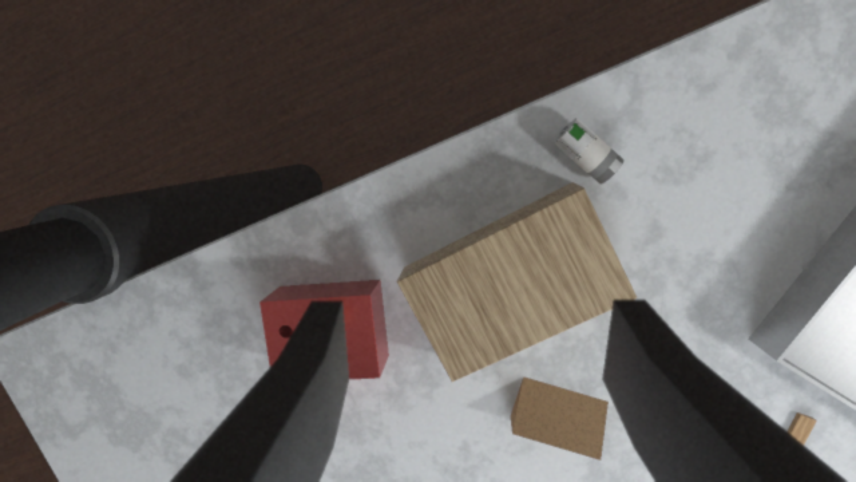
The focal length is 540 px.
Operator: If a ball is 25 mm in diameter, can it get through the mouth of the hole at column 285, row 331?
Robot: nope
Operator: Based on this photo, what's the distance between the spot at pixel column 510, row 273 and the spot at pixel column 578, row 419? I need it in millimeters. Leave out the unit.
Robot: 157
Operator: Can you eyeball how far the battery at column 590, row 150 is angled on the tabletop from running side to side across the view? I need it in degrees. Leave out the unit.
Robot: 40
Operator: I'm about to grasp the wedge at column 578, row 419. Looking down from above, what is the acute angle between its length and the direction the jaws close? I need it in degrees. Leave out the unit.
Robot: 16
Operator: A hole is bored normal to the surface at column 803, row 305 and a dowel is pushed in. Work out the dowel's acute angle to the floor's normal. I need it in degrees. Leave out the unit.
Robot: 90
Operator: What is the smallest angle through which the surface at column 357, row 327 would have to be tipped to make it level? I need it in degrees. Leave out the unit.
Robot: 0
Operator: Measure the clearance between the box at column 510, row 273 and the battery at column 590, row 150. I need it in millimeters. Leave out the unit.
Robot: 12
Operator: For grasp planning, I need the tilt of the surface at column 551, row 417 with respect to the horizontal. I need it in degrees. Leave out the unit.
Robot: 36
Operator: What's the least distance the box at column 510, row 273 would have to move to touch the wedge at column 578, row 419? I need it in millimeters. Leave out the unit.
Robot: 42
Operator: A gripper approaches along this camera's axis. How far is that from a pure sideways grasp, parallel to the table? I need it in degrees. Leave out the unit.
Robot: 78
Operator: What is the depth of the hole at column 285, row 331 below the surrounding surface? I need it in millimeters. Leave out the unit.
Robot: 15
